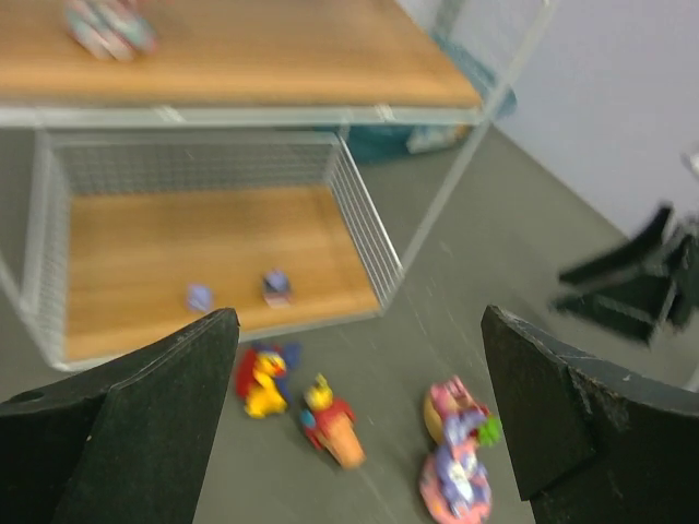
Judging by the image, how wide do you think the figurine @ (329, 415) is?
1.6 inches
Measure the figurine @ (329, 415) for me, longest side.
2.8 inches
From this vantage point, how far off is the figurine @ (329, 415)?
13.6 inches
